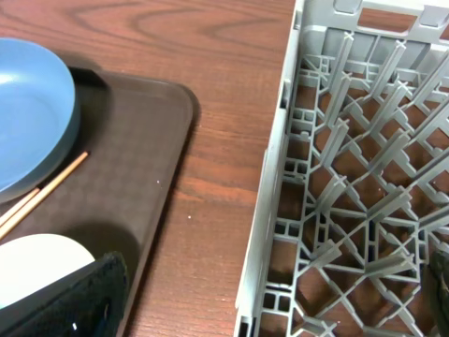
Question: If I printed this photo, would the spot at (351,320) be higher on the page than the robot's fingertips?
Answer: no

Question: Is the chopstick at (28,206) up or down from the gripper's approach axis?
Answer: down

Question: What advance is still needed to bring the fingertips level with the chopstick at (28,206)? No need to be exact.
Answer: 186 mm

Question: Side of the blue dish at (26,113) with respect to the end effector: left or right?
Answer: left

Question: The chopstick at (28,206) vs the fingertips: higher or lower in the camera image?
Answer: higher

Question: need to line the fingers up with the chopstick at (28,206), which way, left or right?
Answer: left

